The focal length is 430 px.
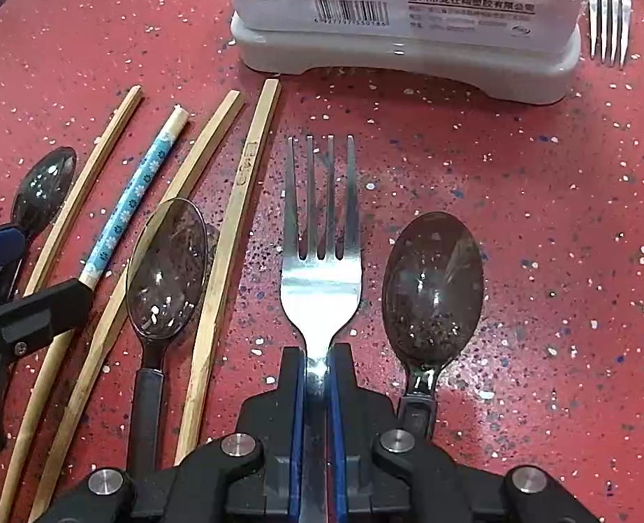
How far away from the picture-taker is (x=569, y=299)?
0.12m

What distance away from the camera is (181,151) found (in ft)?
0.57

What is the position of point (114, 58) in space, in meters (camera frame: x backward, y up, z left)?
(-0.214, 0.121, 0.124)

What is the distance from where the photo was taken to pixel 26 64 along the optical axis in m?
0.24

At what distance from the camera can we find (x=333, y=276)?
13.9 centimetres

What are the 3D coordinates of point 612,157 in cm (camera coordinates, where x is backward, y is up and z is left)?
(-13.9, 4.1, -11.6)

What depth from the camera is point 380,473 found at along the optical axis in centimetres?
7.0

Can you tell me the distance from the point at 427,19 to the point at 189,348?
0.14 metres

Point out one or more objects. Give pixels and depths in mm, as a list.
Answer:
- steel fork (321, 288): 138 mm

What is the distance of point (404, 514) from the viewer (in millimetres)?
63

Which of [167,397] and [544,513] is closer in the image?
[544,513]

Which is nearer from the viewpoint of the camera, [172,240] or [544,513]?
[544,513]

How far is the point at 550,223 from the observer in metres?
0.14

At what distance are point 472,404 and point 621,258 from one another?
2.97 inches

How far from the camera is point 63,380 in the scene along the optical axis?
0.472 ft

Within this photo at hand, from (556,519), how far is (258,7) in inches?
7.29

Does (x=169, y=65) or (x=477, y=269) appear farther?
(x=169, y=65)
